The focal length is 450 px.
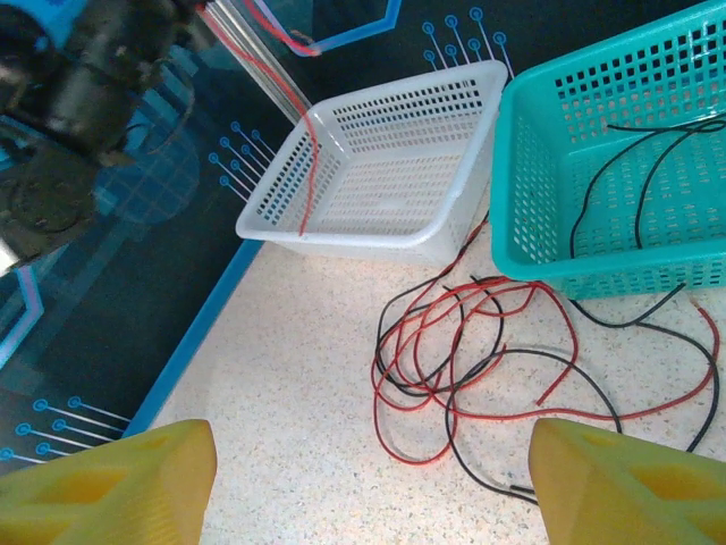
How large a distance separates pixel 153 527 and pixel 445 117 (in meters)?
0.601

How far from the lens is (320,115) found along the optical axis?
709 millimetres

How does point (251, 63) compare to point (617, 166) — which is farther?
point (251, 63)

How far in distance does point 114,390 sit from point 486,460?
0.598 meters

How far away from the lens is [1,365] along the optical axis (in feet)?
1.958

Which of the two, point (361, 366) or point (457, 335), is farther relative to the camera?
point (361, 366)

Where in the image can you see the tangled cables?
[477,341]

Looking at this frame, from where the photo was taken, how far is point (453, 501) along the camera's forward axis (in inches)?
15.01

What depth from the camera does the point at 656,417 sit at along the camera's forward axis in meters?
0.334

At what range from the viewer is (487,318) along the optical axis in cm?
45.8

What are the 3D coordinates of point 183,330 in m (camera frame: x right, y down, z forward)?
(-0.317, 0.094, 0.774)

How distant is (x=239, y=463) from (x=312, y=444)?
0.363 ft

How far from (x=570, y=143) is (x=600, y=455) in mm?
499

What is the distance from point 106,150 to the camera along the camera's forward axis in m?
0.315

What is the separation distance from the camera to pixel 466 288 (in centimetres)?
47.5

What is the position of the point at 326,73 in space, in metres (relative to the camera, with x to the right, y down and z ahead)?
(-0.067, -0.357, 0.774)

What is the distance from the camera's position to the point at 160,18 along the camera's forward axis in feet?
0.990
